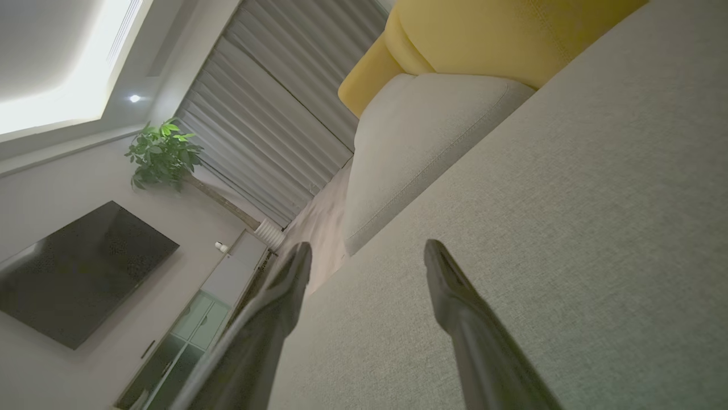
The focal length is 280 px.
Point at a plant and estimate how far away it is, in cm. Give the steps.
Location: (165, 155)
Edges: (140, 188), (180, 133)
Apparent span = √((180 − 140)² + (188 − 133)²) = 68 px
Real span ≈ 75.0 cm
Depth = focal length × real span ÷ apparent span = 280 × 75.0 ÷ 68 = 308.8 cm
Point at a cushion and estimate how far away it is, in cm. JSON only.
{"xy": [428, 134], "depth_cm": 67.0}
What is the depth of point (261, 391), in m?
0.065
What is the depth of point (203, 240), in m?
3.147
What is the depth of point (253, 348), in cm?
6.7
